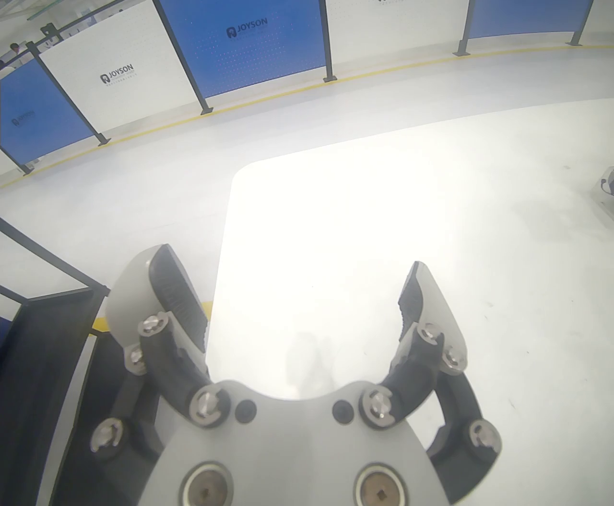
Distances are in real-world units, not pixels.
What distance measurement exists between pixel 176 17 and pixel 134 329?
123.84 inches

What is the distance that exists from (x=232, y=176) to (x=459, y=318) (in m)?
1.853

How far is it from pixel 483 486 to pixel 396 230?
0.258 meters

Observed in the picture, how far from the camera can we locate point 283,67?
241.8cm

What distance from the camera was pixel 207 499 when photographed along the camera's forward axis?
0.046 metres

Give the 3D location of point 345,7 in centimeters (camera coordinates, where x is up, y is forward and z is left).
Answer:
(237.2, 205.1, -45.5)

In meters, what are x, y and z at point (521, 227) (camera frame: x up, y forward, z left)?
(0.031, 0.267, -0.275)

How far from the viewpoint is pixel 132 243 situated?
1.597 meters

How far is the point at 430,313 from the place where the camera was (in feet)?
0.297

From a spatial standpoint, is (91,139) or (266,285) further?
(91,139)

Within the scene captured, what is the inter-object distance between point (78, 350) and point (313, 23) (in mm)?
3043

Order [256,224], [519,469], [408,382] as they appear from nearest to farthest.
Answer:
[408,382]
[519,469]
[256,224]

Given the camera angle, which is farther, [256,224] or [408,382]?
[256,224]

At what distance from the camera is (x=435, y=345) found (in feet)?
0.253

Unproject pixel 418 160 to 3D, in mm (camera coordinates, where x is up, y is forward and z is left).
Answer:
(156, 383, -204)

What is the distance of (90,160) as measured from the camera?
2.763m

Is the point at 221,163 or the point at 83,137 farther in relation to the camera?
the point at 83,137

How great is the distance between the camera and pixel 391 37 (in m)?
2.263

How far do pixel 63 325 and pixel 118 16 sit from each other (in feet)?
9.521

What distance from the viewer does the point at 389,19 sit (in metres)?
2.137

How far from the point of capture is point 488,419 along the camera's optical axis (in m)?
0.173

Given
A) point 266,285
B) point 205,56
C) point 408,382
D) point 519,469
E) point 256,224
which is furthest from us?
point 205,56

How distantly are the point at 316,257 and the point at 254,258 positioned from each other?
88 mm
